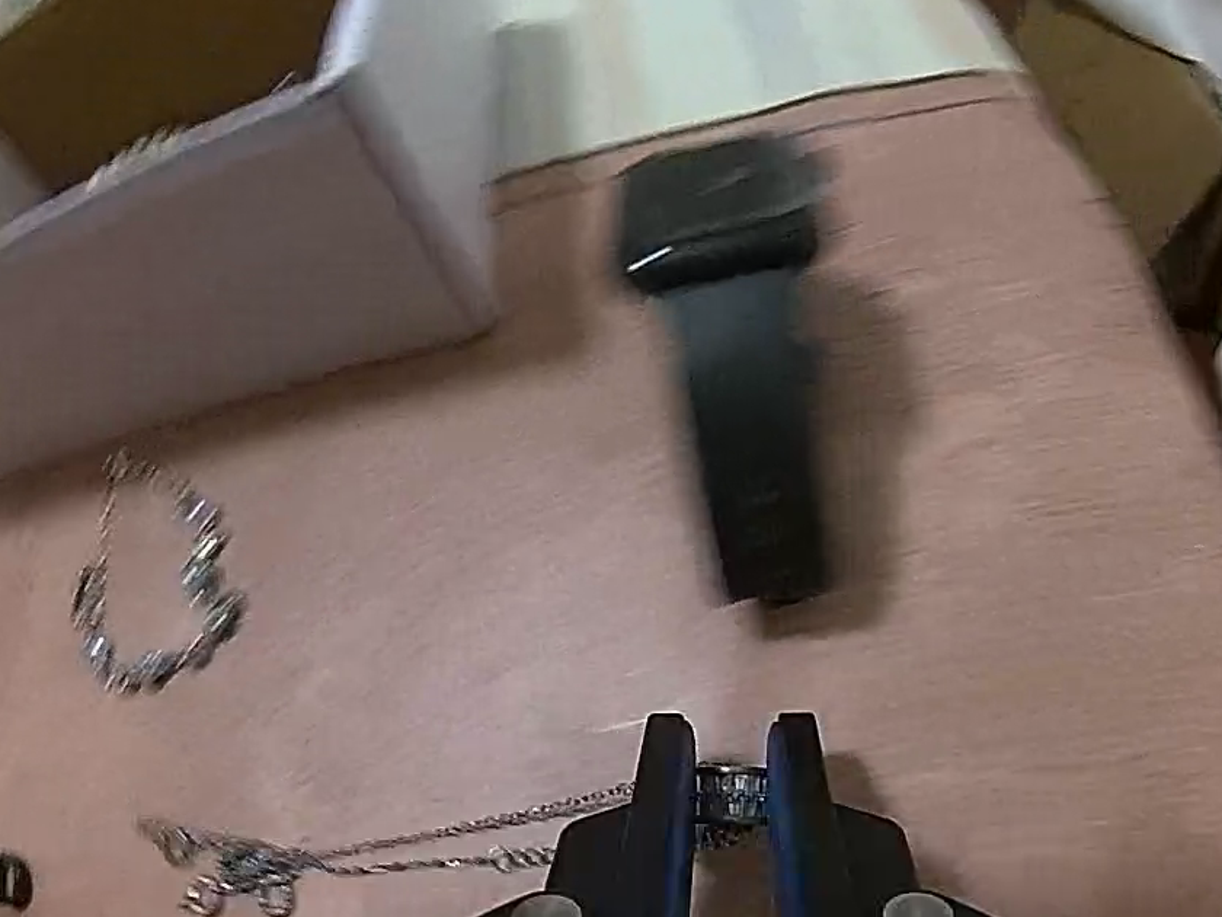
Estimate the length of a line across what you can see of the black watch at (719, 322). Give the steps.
Physical span ≈ 6.9 cm
Edge pixels: (715, 143), (727, 598)
Apparent span = √((727 − 715)² + (598 − 143)²) = 455 px
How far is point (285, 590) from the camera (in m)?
0.157
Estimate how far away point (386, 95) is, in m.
0.122
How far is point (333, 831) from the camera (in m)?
0.137
